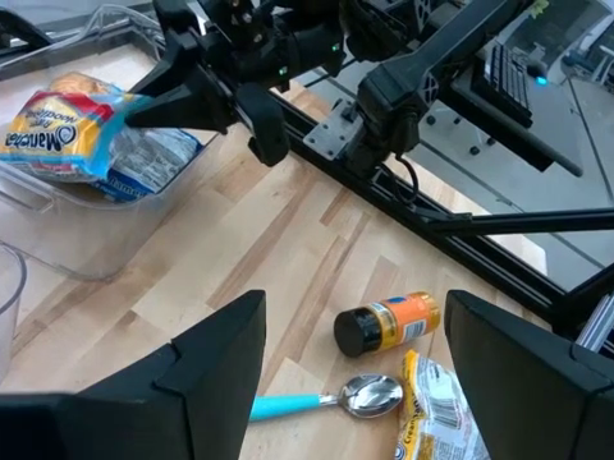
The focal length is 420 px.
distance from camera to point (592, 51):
450.8 centimetres.
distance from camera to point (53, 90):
34.9 centimetres.
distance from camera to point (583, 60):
460.2 centimetres.
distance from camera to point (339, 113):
66.0 centimetres.
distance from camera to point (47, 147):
32.5 centimetres.
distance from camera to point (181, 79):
36.4 centimetres.
